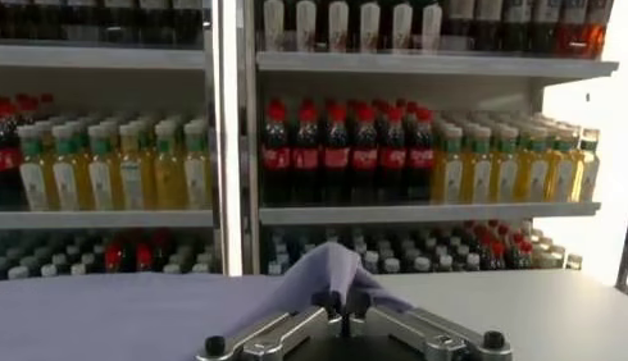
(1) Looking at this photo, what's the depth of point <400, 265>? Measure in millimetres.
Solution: 1125 mm
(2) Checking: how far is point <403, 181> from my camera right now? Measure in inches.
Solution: 41.6 in
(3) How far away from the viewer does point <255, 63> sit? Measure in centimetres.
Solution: 96.4 cm
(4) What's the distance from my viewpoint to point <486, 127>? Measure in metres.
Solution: 1.059 m
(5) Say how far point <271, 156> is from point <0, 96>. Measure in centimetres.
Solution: 84.6 cm
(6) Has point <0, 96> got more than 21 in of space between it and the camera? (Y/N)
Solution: Y
